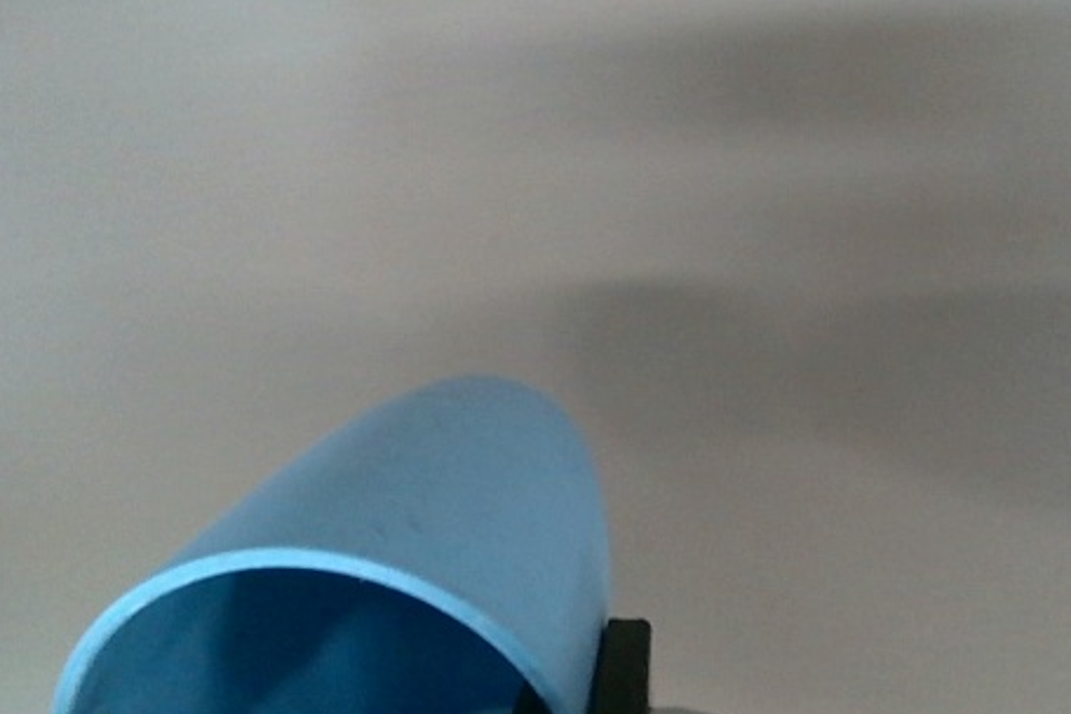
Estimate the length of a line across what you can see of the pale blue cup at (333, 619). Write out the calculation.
Real size ≈ 6.9 cm
Opposite edges: (116, 602), (598, 640)
Size in pixels = sqrt((598 - 116)^2 + (640 - 602)^2) = 483 px
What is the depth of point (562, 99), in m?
0.29
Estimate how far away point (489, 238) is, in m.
0.32
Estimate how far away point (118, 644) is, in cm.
13.4
